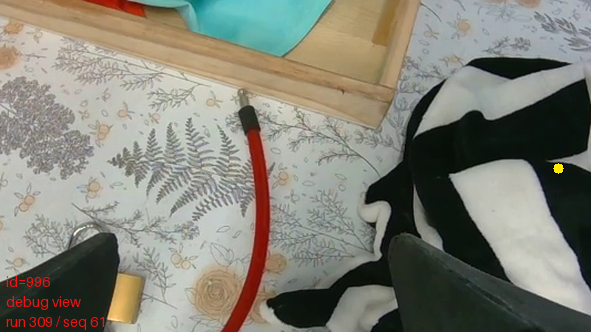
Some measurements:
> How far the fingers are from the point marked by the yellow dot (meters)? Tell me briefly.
0.296 m, roughly.
